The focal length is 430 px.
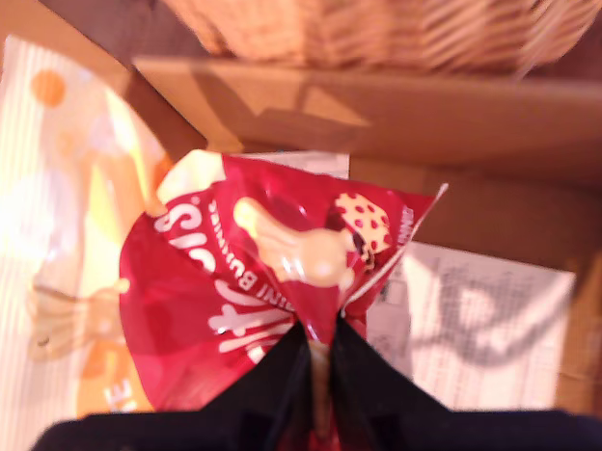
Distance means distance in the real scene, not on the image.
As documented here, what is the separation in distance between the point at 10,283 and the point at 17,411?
3.3 centimetres

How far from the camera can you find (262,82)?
17.1 centimetres

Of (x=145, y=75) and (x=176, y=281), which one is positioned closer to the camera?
(x=176, y=281)

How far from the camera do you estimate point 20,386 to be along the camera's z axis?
115mm

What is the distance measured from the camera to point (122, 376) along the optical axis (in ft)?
0.40

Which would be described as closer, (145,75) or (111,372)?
(111,372)

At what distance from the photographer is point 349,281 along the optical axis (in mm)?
115

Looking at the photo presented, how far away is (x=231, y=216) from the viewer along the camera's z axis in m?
0.12

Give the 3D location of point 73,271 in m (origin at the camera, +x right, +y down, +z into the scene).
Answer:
(-0.065, 0.013, 0.125)

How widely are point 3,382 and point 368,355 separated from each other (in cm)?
9.4

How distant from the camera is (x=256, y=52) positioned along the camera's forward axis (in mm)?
168

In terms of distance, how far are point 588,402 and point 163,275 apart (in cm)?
16.3

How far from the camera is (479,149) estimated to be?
0.594 feet

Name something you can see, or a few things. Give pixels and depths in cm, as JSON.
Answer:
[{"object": "open cardboard box", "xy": [376, 111], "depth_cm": 17.2}, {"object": "pale orange packet", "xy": [78, 217], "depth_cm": 12.7}]

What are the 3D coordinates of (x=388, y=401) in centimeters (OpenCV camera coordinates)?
(1.6, 3.3, 8.0)

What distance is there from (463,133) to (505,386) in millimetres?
102

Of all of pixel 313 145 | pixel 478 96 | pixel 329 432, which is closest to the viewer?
pixel 329 432

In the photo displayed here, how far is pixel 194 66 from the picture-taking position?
17.5cm
